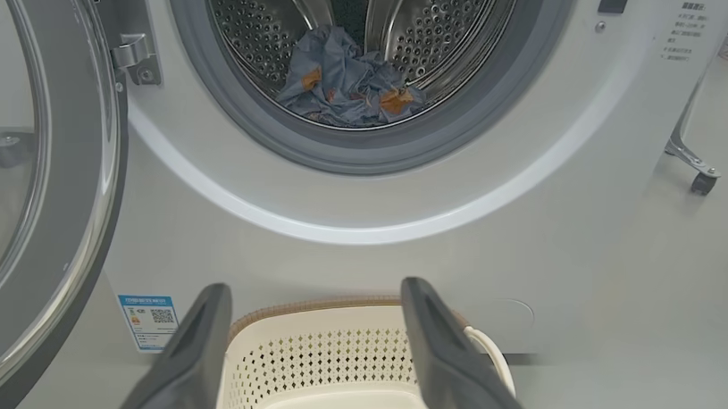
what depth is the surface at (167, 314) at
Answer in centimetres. 52.6 cm
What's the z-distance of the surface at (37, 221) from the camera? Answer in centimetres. 24.2 cm
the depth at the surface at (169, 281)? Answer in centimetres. 49.6 cm
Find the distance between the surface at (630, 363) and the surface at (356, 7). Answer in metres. 0.657 m
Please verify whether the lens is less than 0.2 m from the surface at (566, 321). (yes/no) No
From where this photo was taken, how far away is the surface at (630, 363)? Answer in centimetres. 66.6 cm
